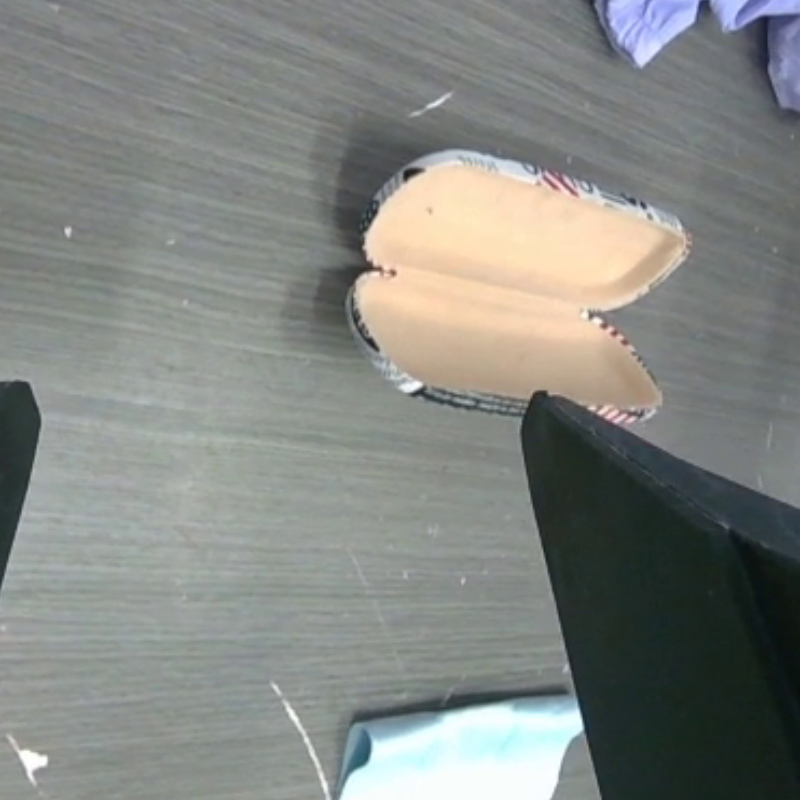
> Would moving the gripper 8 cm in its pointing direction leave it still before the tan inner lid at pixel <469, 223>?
yes
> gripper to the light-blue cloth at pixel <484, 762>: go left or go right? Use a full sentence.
Relative to my fingers, the light-blue cloth at pixel <484, 762> is on my right.
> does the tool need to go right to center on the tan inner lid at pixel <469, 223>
yes
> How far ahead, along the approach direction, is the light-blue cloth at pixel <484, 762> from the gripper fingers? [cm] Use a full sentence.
The fingertips would draw even with the light-blue cloth at pixel <484, 762> after a forward move of 0.5 cm.
